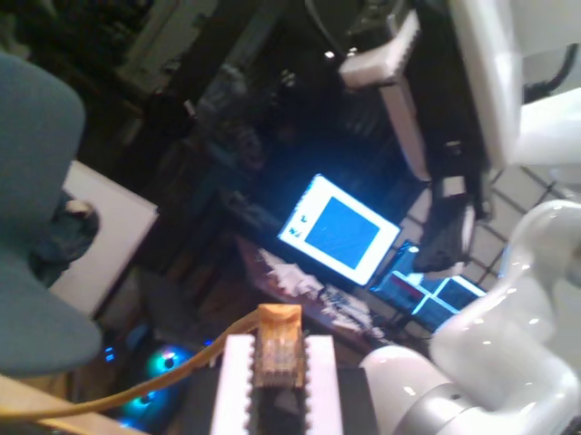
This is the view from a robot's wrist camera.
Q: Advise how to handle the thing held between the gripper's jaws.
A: Keep a gentle, steady grip on the connector body and avoid pulling on its yellow cable.
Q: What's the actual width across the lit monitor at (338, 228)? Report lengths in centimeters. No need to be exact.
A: 29 cm
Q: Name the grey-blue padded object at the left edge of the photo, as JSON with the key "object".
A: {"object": "chair"}
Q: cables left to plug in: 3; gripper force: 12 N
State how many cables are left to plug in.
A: There are 3 cables left to plug in.
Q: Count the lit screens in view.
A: Two lit screens
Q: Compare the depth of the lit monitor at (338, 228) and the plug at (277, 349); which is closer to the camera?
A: the plug
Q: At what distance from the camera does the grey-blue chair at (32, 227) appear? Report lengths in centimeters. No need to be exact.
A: 149 cm
